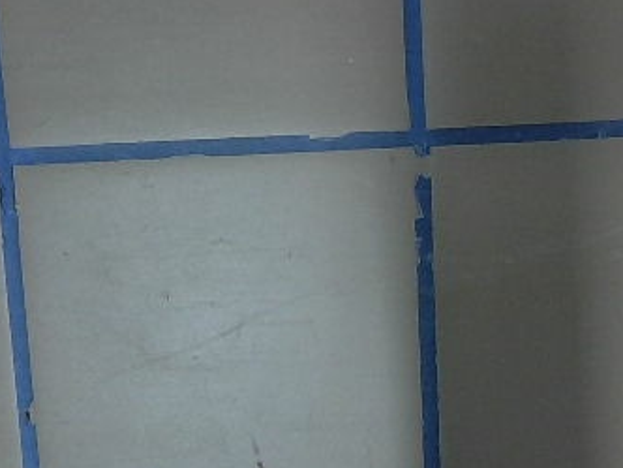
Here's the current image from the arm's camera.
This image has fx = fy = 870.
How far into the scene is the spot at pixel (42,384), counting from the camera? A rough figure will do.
529 millimetres
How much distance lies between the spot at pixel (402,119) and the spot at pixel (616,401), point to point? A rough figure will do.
210 millimetres
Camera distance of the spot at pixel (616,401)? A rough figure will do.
515 millimetres
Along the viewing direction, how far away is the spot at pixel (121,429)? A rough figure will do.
531 millimetres
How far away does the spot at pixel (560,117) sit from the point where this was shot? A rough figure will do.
487 millimetres
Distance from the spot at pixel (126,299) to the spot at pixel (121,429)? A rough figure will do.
80 millimetres
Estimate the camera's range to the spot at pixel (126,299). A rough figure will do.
517 millimetres
